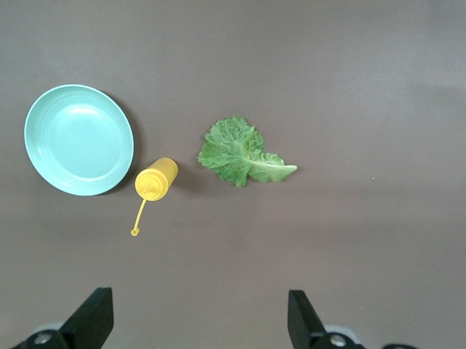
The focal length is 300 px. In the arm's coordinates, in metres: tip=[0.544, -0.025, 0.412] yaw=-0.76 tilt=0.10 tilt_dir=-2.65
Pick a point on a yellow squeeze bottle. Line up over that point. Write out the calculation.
Yellow squeeze bottle: pixel (154, 180)
Where the gripper would land: (221, 173)
Offset right in the picture ~ -0.090 m
Offset up in the picture ~ 0.015 m, after correcting for the viewing angle (in raw pixels, the point is below the landing spot)
Picture right, in the arm's axes = (cos(yaw), sin(yaw)) = (cos(-0.76), sin(-0.76)) = (0.725, -0.689)
Picture up, in the arm's axes = (-sin(yaw), cos(yaw)) = (0.689, 0.725)
Move = offset right * picture right + offset up * picture up = -0.090 * (0.725, -0.689) + 0.015 * (0.689, 0.725) = (-0.055, 0.073) m
Goal = tip + move = (0.544, -0.025) + (-0.055, 0.073) = (0.489, 0.048) m
Length of the move = sqrt((-0.055)**2 + 0.073**2) = 0.091 m
Lined up already (within 0.02 m)? 0.091 >= 0.02, so no
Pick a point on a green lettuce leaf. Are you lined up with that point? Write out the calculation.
Green lettuce leaf: pixel (232, 151)
Where the gripper would land: (221, 173)
Offset right in the picture ~ 0.019 m
Offset up in the picture ~ 0.042 m
Picture right, in the arm's axes = (cos(yaw), sin(yaw)) = (cos(-0.76), sin(-0.76)) = (0.725, -0.689)
Picture up, in the arm's axes = (-sin(yaw), cos(yaw)) = (0.689, 0.725)
Move = offset right * picture right + offset up * picture up = 0.019 * (0.725, -0.689) + 0.042 * (0.689, 0.725) = (0.043, 0.017) m
Goal = tip + move = (0.544, -0.025) + (0.043, 0.017) = (0.587, -0.008) m
Length of the move = sqrt(0.043**2 + 0.017**2) = 0.046 m
Lined up (within 0.02 m)? 0.046 >= 0.02, so no
